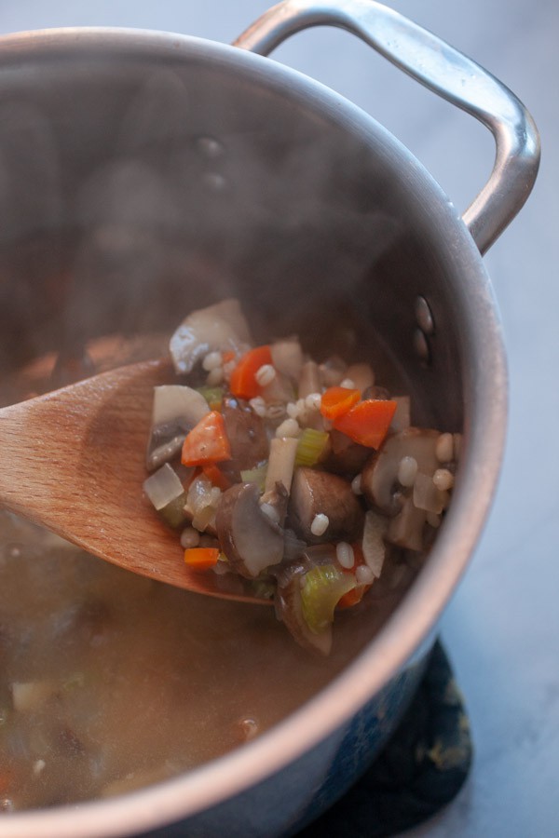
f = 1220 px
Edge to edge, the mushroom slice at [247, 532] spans 0.015 metres.
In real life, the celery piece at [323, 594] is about 0.018 metres long.
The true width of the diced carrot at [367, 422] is 0.013 metres.
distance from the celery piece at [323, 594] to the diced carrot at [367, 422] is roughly 0.049 metres
